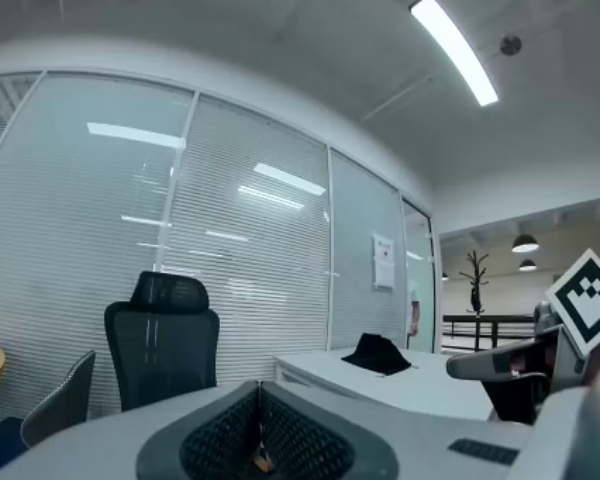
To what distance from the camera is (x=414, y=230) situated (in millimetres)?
2741

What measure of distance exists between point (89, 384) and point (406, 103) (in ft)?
12.381

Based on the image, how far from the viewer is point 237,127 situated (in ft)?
4.531

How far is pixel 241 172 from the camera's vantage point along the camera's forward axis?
130.2 centimetres

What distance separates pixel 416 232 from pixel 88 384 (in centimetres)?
333.1

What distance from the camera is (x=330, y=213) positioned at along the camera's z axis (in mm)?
1693

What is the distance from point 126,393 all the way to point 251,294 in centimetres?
78.0

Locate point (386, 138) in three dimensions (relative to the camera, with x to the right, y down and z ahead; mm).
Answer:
(1181, -1379, 2804)

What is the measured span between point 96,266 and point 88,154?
0.621m

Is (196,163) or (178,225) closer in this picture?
(178,225)

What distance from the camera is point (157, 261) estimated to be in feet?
2.874

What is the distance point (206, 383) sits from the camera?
753 millimetres

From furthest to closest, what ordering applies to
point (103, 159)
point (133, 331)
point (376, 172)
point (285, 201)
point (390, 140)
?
1. point (390, 140)
2. point (376, 172)
3. point (285, 201)
4. point (103, 159)
5. point (133, 331)

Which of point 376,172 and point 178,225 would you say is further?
point 376,172

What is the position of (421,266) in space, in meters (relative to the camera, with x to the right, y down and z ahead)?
(1.603, 0.304, 2.673)

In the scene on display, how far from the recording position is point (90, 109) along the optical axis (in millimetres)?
812

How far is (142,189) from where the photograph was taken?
3.016ft

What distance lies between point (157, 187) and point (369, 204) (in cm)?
178.2

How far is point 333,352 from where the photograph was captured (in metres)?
1.303

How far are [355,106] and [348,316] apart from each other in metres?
2.458

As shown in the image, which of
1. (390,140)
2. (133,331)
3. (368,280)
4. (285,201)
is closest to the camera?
(133,331)

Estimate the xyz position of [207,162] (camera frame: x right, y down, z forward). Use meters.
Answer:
(-0.529, -0.478, 1.181)

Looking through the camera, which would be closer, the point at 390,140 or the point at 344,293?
the point at 344,293
